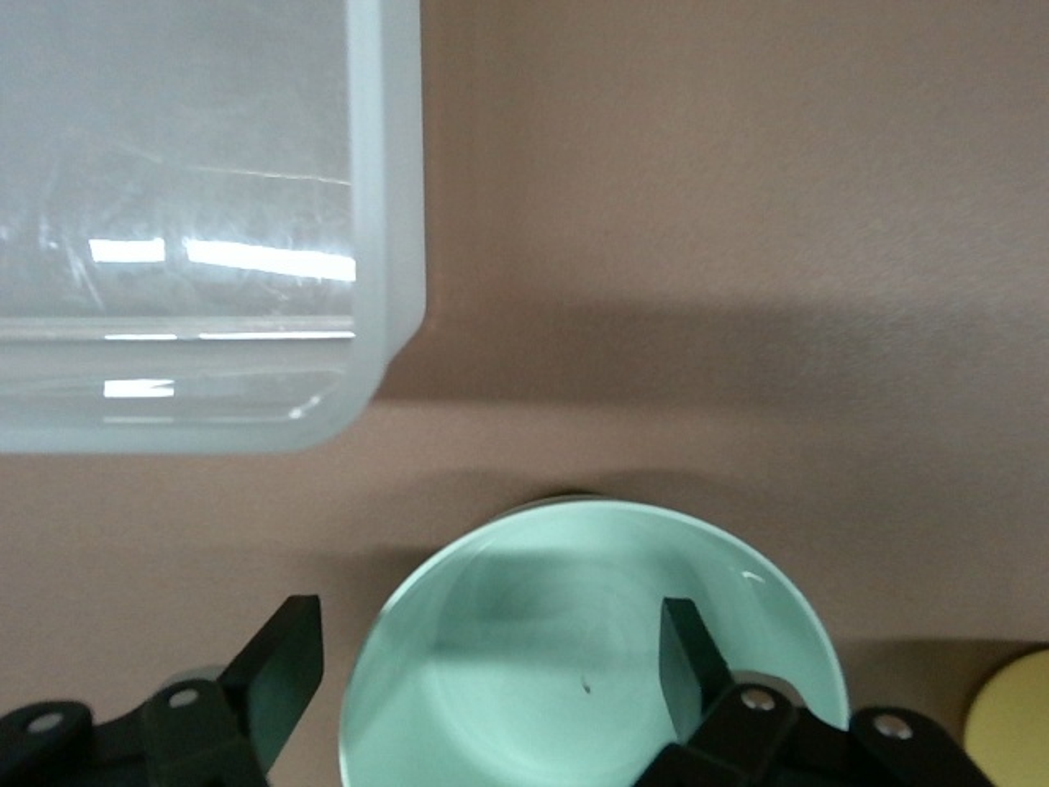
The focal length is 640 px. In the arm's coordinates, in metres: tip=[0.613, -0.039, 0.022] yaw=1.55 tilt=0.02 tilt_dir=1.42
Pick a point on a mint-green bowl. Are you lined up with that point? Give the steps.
Mint-green bowl: pixel (508, 668)
Going straight down, the gripper lands at: (492, 607)
Error right in the picture ≈ 0.004 m
Error up in the picture ≈ -0.019 m
Picture right, in the arm's axes = (cos(yaw), sin(yaw)) = (cos(1.55), sin(1.55)) = (0.021, 1.000)
Picture up, in the arm's axes = (-sin(yaw), cos(yaw)) = (-1.000, 0.021)
Move = error right · picture right + error up · picture up = 0.004 · (0.021, 1.000) + (-0.019) · (-1.000, 0.021) = (0.019, 0.004) m
Goal = tip + move = (0.613, -0.039) + (0.019, 0.004) = (0.632, -0.035) m
Distance to move = √(0.019² + 0.004²) = 0.019 m
Lined up (within 0.02 m)? 0.019 < 0.02, so yes
